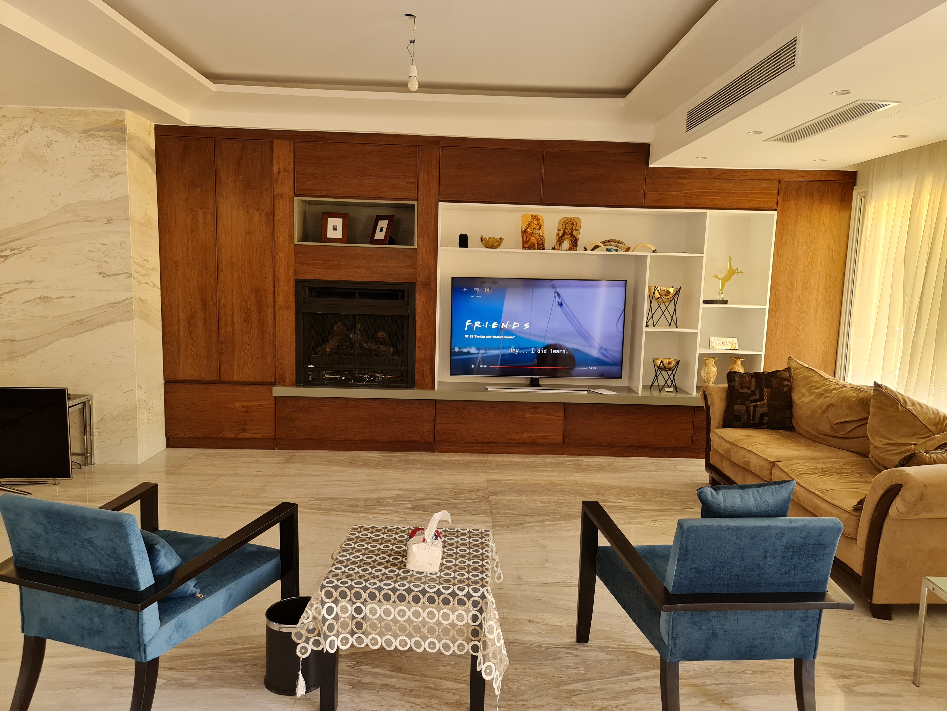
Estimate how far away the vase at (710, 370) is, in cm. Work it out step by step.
Edge pixels: (709, 357), (709, 384)
Physical span ≈ 22.9 cm
Apparent span = 384 - 357 = 27 px
Focal length ≈ 680 px
Distance = focal length × physical span / apparent span = 680 × 22.9 / 27 = 576.7 cm
